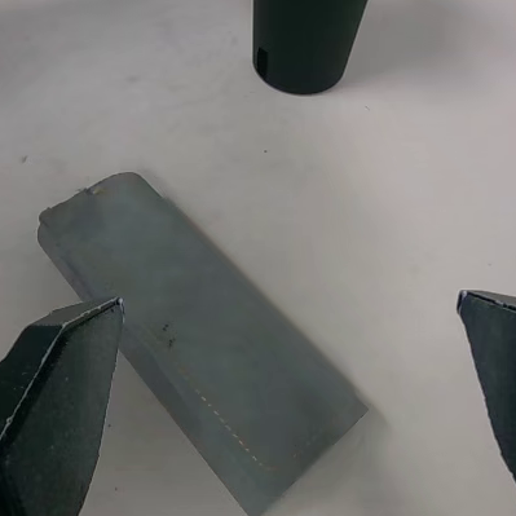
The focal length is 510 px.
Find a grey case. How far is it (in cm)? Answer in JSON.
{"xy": [258, 400], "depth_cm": 17.9}
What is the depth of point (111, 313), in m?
0.10
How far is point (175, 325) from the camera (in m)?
0.20
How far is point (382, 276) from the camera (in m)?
0.23
